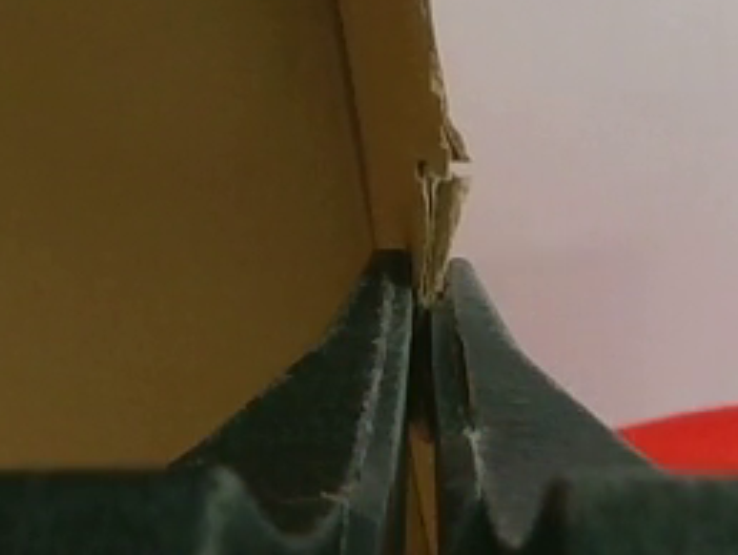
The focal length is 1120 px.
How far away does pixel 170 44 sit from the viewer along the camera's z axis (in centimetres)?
17.5

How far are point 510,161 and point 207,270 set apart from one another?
0.41m

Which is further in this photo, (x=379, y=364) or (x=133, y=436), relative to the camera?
(x=133, y=436)

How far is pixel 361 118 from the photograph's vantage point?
0.17 metres

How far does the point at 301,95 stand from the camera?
0.18 metres

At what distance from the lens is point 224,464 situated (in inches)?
3.28

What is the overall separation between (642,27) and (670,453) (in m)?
0.23

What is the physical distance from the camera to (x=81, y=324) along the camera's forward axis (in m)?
0.20

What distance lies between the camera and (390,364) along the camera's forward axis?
0.347 ft

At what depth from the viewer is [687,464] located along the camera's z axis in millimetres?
421

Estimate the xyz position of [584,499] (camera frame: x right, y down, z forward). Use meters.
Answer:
(0.007, 0.007, 0.035)

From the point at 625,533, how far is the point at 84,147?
6.42 inches

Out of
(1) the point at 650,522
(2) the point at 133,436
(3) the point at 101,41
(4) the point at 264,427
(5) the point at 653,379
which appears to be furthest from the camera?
(5) the point at 653,379

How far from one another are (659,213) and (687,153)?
3.6cm

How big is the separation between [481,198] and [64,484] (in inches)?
22.52

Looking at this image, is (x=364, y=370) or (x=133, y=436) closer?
(x=364, y=370)

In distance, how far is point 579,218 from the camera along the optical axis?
0.59 metres

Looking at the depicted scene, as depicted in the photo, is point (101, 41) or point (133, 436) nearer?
point (101, 41)

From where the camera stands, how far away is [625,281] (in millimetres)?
602

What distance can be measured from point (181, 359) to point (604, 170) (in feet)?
1.36

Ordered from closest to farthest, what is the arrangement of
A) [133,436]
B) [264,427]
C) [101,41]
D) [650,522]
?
[650,522], [264,427], [101,41], [133,436]

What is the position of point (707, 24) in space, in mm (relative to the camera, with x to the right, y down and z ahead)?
(169, -125, 534)

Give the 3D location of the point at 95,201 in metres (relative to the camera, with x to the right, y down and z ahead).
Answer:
(-0.046, -0.013, 0.189)
